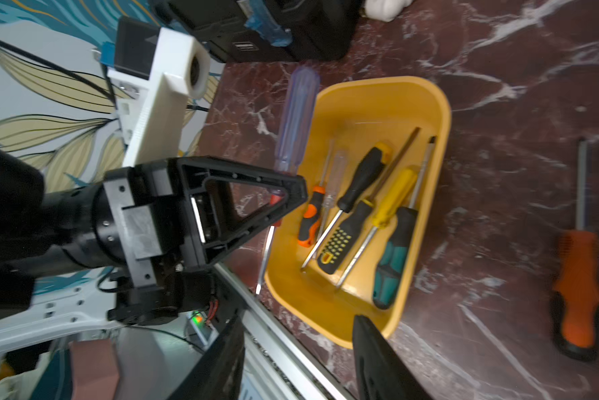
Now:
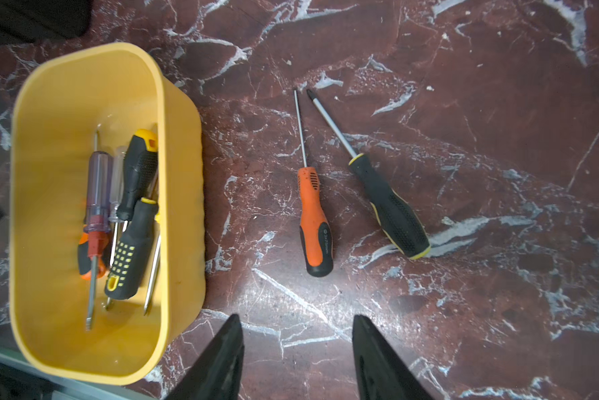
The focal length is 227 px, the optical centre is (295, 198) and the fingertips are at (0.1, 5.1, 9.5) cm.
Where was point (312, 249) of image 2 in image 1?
[577, 326]
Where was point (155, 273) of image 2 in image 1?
[353, 265]
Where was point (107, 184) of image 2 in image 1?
[334, 178]
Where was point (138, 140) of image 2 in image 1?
[377, 151]
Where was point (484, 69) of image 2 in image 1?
out of view
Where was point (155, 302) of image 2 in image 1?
[343, 287]
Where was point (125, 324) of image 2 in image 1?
[320, 293]
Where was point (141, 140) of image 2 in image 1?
[379, 153]
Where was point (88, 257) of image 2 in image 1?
[309, 229]
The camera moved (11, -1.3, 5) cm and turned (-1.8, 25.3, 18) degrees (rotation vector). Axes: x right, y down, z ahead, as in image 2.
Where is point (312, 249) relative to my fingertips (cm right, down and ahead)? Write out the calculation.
In image 1: (577, 326)
Lens distortion: small
Without the rotation = (577, 326) rotated by (1.8, -25.3, -18) degrees = (419, 228)
Disparity in x = 419 - 312 = 107 px
Pixels from centre = 419 - 295 = 124 px
Depth = (focal length * move right - pixels from centre * move ahead) / disparity = (227 * 11 - 124 * 5) / 107 = (2497 - 620) / 107 = 1877 / 107 = 17.5 cm
Right of the camera ≈ 1.3 cm
Down from the camera ≈ 3.7 cm
From the fingertips = (right, down, depth) - fingertips = (1.3, 3.7, 17.5) - (0.1, 5.1, 9.5) = (1.2, -1.4, 8.0) cm
If I closed now, would that point be between the fingertips? no
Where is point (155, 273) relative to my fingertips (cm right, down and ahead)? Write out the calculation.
In image 1: (353, 265)
Lens distortion: small
Without the rotation = (353, 265) rotated by (1.8, -25.3, -18) degrees = (269, 251)
Disparity in x = 269 - 155 = 114 px
Pixels from centre = 269 - 295 = -26 px
Depth = (focal length * move right - pixels from centre * move ahead) / disparity = (227 * 11 - (-26) * 5) / 114 = (2497 - (-130)) / 114 = 2627 / 114 = 23.0 cm
Right of the camera ≈ -14.2 cm
Down from the camera ≈ 7.1 cm
From the fingertips = (right, down, depth) - fingertips = (-14.2, 7.1, 23.0) - (0.1, 5.1, 9.5) = (-14.3, 2.0, 13.5) cm
If I closed now, would that point be between the fingertips? no
